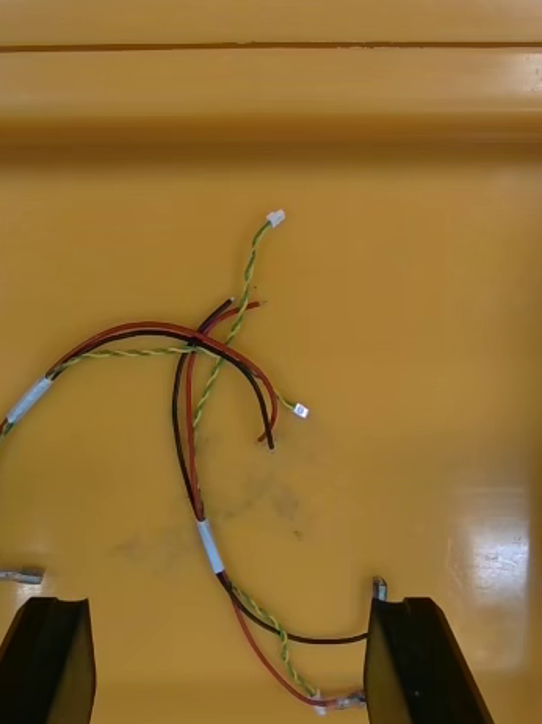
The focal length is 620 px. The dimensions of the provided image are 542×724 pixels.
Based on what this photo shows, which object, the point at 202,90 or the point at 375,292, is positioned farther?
the point at 375,292

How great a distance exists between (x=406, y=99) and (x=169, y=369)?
0.13m

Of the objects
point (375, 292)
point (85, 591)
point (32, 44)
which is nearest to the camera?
point (32, 44)

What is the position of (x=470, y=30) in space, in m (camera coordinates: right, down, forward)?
(0.046, -0.077, 0.140)

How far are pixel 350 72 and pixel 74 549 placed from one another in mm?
203

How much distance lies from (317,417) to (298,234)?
70 millimetres

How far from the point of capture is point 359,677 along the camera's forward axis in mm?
278

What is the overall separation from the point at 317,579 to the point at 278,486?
4.6 centimetres

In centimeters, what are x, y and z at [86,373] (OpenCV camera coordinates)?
(-6.8, 0.4, 22.6)

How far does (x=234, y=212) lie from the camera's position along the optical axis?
8.31 inches

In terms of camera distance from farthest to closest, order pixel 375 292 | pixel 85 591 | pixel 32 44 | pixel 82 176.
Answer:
pixel 85 591
pixel 375 292
pixel 82 176
pixel 32 44

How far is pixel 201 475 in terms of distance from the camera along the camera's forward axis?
0.24m

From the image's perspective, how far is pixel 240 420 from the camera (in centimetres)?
23.6

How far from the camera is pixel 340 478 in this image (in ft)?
0.81

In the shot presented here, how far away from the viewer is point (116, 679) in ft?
0.89

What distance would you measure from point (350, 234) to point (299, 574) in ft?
0.46

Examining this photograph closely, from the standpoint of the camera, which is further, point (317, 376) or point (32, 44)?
point (317, 376)

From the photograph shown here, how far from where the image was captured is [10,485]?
0.24m

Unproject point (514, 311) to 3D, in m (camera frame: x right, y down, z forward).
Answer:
(0.089, -0.019, 0.231)

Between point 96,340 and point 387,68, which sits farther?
point 96,340

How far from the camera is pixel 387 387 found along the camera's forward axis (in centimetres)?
23.7

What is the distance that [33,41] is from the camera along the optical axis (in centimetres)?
13.4

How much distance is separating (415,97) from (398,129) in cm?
2.7
